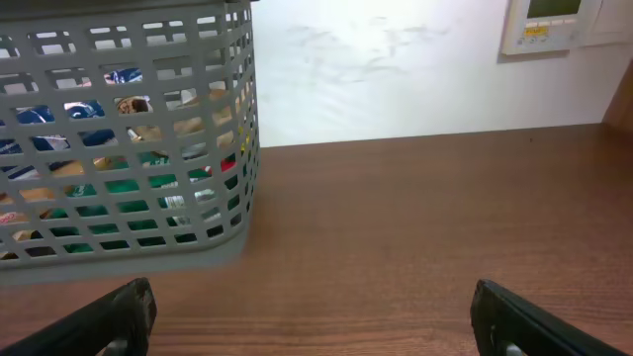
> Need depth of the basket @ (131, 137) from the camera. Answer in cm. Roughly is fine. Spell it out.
twenty-five centimetres
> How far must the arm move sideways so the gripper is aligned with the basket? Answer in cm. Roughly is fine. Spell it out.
fifteen centimetres left
